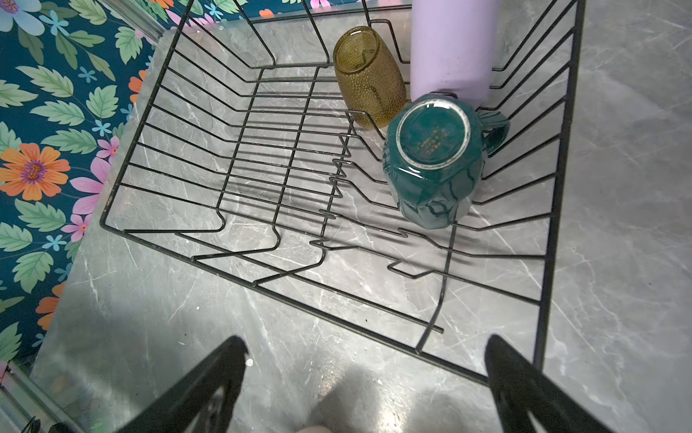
[request] Rejecting the object shown higher in the frame, which of the teal mug or the lilac tumbler would be chosen?
[reply] the teal mug
[request] Scanning the photo from top to bottom, do you reach the teal mug before the lilac tumbler?
[reply] no
[request] Would the test x > width / 2 evaluate to true for the lilac tumbler?
[reply] yes
[request] Should an alarm that triggers when the teal mug is right of the gripper in the camera view stay silent?
[reply] no
